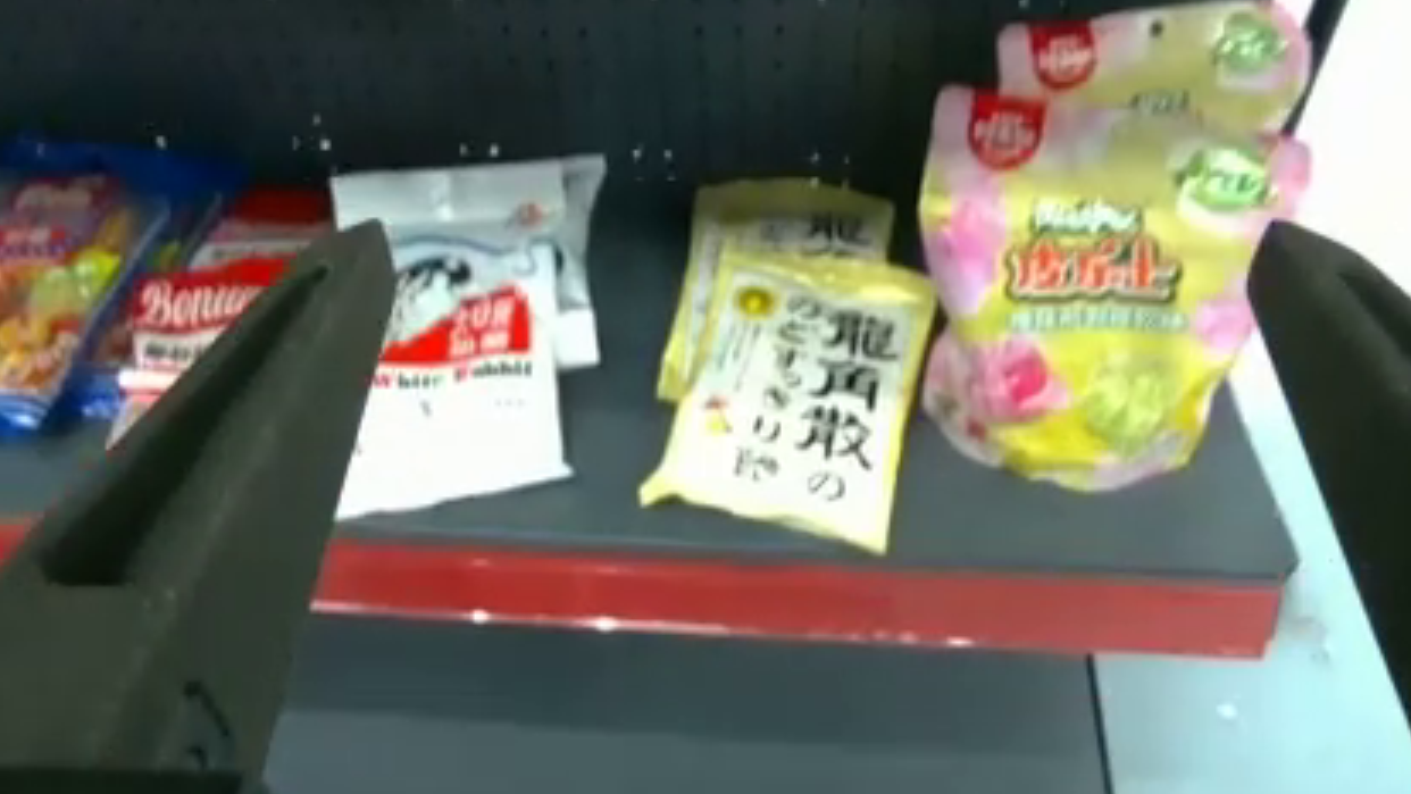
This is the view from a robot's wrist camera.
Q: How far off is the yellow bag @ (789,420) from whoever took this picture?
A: Approximately 618 mm.
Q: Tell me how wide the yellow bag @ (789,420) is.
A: Approximately 121 mm.
